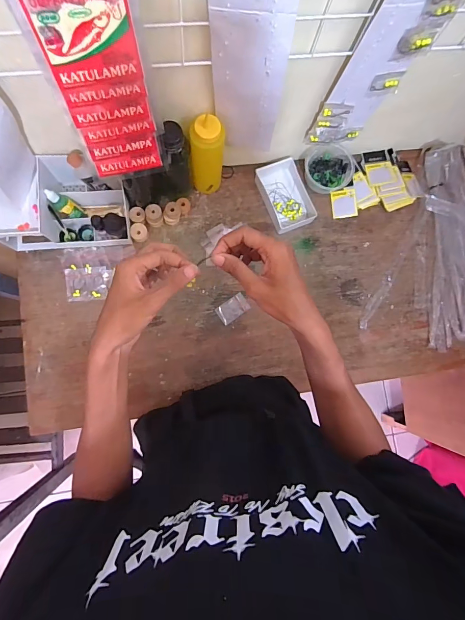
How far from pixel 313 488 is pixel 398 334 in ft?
1.676

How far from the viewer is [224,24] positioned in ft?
1.330

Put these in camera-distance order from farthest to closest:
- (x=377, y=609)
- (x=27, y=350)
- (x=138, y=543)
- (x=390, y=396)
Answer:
(x=390, y=396)
(x=27, y=350)
(x=138, y=543)
(x=377, y=609)

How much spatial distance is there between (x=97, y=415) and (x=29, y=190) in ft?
1.487

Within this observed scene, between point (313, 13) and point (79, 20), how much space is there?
10.76 inches

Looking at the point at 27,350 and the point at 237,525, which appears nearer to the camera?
the point at 237,525

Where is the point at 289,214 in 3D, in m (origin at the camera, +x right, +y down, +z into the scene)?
(0.121, -0.203, 0.746)

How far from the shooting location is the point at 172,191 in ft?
2.231

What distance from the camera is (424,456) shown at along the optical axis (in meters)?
1.377

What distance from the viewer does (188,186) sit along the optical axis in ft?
2.282

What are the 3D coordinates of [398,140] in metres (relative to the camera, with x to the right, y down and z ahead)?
(0.355, -0.361, 0.751)

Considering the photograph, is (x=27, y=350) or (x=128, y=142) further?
(x=27, y=350)

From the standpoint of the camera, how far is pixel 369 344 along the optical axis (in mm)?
726

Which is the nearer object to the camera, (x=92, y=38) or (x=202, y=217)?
(x=92, y=38)

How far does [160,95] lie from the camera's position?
0.528 metres

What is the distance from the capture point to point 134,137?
0.512 metres

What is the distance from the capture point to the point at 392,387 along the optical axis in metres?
1.429

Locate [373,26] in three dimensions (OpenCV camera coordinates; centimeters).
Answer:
(17.3, -34.9, 43.3)

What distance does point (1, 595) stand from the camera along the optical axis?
11.94 inches

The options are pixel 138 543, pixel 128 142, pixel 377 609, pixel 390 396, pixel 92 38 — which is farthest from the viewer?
pixel 390 396

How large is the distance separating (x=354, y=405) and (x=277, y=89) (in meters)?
0.438

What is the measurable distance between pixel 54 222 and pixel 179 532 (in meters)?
0.581

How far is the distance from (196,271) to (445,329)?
0.597 m
